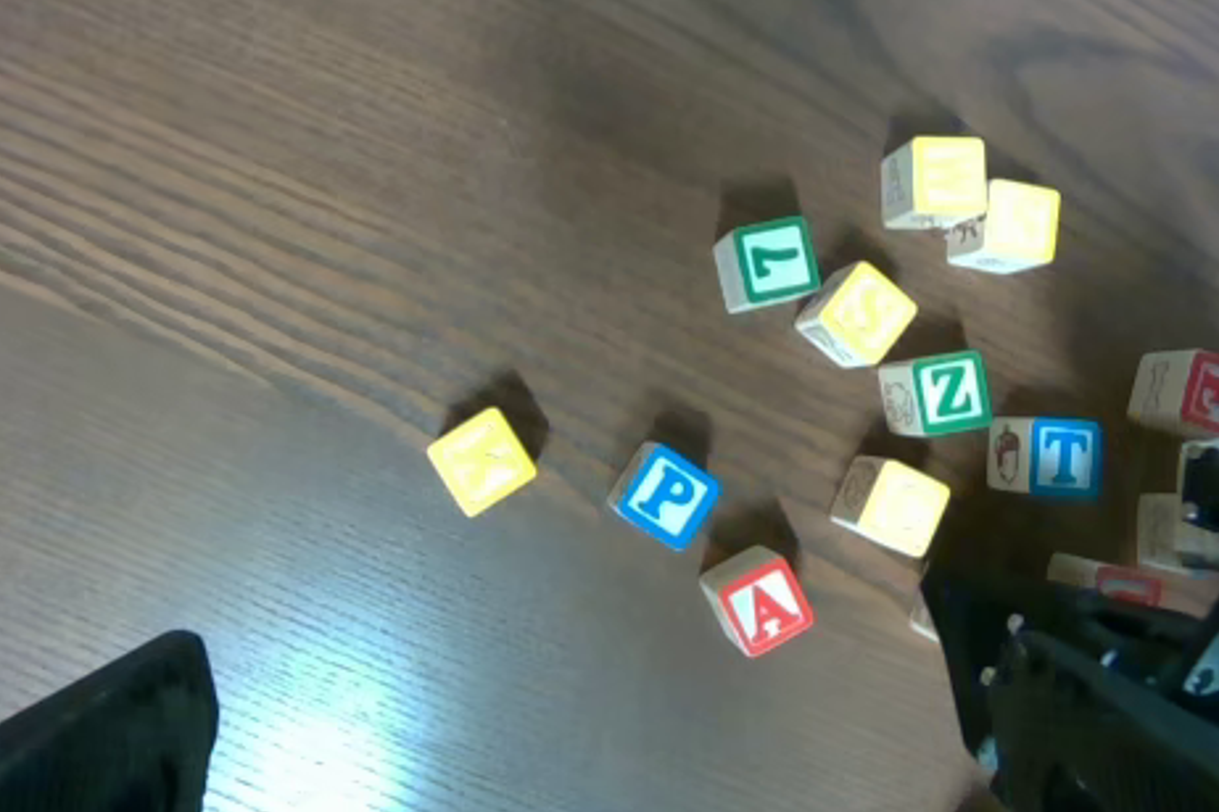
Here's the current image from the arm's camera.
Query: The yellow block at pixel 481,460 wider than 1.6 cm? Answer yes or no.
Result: yes
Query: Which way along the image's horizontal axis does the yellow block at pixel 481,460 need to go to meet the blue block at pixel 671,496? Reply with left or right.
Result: right
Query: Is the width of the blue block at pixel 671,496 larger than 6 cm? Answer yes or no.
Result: no
